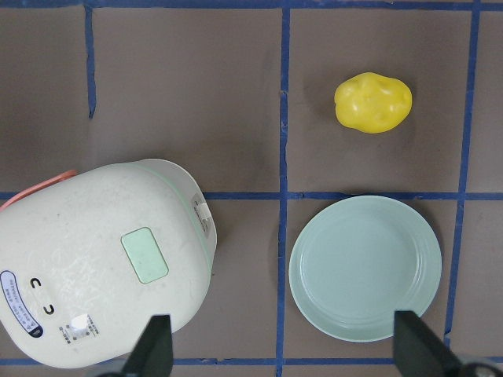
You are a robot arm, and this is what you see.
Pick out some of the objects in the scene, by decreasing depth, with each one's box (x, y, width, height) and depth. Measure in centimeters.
- light green plate: [289, 196, 153, 146]; 49.7 cm
- yellow bell pepper: [334, 72, 78, 62]; 42.3 cm
- white rice cooker: [0, 159, 216, 209]; 30.0 cm

